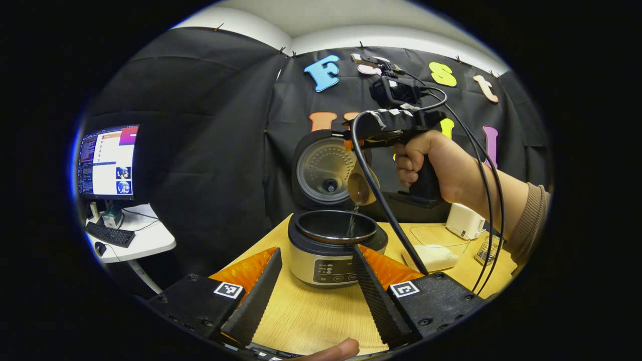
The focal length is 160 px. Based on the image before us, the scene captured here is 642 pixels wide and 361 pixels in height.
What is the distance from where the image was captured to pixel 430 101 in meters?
0.57

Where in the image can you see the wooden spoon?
(362, 186)

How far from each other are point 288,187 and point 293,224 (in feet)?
1.80

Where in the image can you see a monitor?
[107,161]

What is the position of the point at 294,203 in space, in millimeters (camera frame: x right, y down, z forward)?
(-141, 134, 856)

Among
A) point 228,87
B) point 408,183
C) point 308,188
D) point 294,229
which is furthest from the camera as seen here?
point 228,87

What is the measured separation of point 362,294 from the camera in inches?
9.80

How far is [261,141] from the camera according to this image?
85.4 centimetres

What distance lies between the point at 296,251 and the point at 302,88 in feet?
3.25

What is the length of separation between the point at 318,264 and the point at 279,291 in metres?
0.13

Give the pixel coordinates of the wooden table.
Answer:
(301,316)

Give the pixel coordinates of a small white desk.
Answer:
(143, 240)

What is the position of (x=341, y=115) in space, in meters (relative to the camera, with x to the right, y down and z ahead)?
(0.110, -0.399, 0.766)

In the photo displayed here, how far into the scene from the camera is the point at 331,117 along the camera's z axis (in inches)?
30.68

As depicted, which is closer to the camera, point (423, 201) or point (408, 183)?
point (423, 201)

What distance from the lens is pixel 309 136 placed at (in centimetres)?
37.4

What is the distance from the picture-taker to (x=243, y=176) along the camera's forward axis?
0.79m

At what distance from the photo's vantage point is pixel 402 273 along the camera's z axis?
0.09 m

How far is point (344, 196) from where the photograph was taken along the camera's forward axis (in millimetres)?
450

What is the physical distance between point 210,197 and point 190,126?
44.8 centimetres

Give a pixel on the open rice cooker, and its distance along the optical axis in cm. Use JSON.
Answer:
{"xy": [335, 245], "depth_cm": 25.3}

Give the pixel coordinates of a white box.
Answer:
[465, 221]

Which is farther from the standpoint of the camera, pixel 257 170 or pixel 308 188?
pixel 257 170
